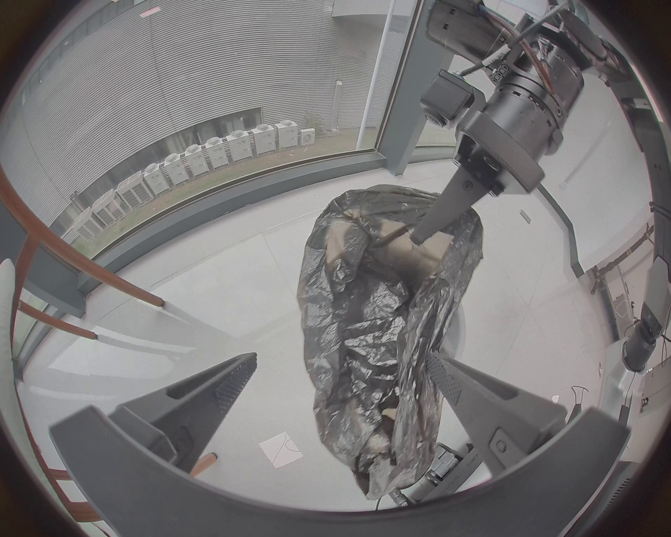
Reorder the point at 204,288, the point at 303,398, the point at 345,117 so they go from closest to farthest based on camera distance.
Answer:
1. the point at 303,398
2. the point at 204,288
3. the point at 345,117

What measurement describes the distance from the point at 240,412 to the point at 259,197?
614 millimetres

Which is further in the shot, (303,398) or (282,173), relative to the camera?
(282,173)

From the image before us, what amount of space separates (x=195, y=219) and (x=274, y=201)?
0.269m

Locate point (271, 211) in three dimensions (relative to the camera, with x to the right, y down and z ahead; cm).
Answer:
(-20.8, -19.0, 56.3)

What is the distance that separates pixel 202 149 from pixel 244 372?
0.599 metres

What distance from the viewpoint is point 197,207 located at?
1.549ft

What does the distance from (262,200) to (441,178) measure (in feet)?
2.968

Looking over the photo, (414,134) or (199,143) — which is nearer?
(199,143)

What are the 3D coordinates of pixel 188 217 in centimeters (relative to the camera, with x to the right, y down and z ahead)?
(-45.3, -16.0, 45.2)

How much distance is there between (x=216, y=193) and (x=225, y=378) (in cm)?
63.4

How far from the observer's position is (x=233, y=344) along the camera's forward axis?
374mm

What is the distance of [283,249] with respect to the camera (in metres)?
0.505

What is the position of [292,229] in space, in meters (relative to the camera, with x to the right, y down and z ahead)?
(-0.131, -0.121, 0.540)

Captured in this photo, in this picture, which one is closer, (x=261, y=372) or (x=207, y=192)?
(x=261, y=372)

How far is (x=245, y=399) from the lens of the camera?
324mm

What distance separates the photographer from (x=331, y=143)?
2.021 feet

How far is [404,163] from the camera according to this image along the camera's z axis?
709mm

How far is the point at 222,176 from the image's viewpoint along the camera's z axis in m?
0.491

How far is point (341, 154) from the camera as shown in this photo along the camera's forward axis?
0.677 meters

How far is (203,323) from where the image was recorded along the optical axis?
0.381 m

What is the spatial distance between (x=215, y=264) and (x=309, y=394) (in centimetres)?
41.9

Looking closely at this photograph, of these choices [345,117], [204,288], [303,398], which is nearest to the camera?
[303,398]
